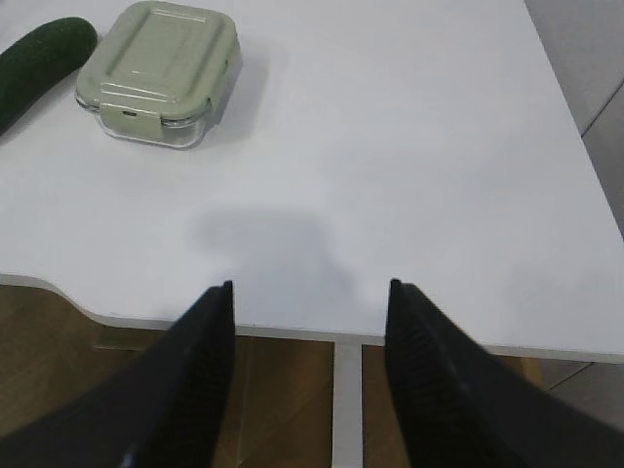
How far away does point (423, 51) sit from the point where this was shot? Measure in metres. 0.520 metres
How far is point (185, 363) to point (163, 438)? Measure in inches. 0.6 inches
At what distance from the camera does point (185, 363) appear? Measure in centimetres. 8.2 centimetres
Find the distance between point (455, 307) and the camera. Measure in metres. 0.346 metres
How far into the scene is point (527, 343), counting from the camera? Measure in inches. 13.2 inches
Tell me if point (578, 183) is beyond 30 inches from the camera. no
